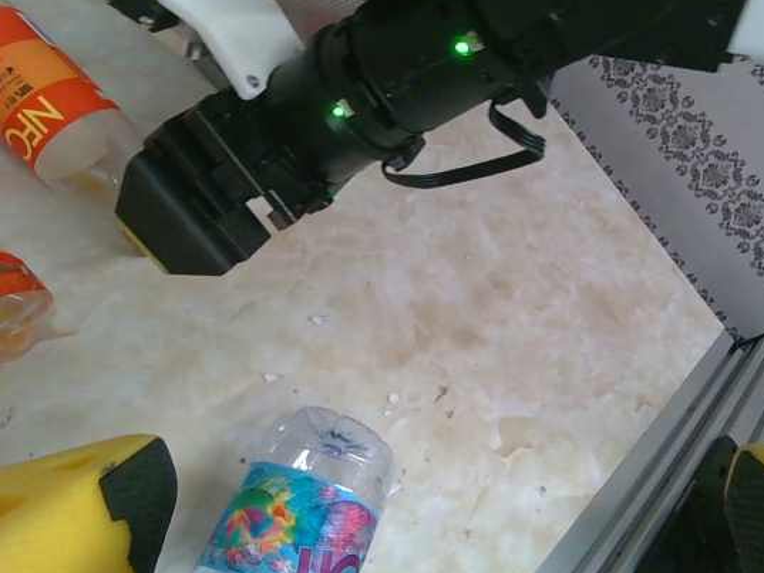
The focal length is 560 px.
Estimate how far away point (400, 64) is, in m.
0.20
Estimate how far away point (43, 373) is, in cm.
27.6
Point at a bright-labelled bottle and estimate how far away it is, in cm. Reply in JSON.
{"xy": [292, 536], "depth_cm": 23.3}
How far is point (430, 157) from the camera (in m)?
0.52
